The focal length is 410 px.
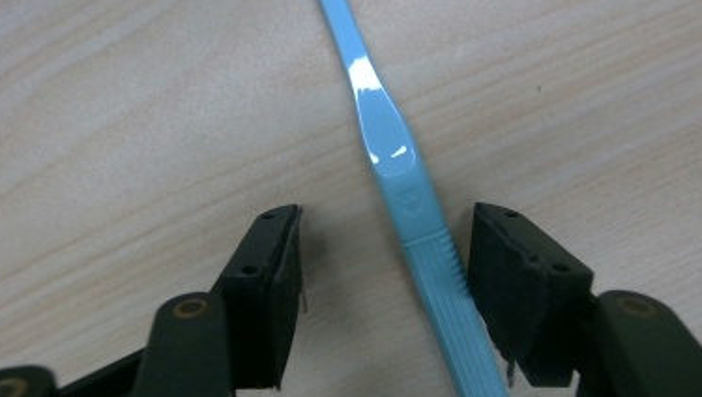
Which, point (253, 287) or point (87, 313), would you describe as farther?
point (87, 313)

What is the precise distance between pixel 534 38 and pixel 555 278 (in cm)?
6.6

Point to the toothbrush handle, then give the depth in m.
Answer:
(397, 158), 0.102 m

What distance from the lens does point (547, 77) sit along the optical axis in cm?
10.3

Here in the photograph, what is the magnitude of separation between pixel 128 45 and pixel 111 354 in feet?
0.28

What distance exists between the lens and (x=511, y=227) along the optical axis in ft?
0.26

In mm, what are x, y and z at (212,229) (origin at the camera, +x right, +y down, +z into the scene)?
(-37, 8, 110)

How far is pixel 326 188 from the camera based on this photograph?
0.354 feet

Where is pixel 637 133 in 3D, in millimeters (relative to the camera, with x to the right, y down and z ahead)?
(75, -17, 105)

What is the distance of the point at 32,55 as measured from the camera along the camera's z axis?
0.339 feet

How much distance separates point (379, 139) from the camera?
0.10 meters

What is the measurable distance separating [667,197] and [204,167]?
0.406ft

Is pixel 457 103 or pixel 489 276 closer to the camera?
pixel 489 276

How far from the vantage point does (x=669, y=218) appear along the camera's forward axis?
0.11 m

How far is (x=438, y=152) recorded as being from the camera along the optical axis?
106mm

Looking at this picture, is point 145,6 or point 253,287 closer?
point 253,287

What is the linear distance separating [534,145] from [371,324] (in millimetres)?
66

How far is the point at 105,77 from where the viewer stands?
4.09 inches
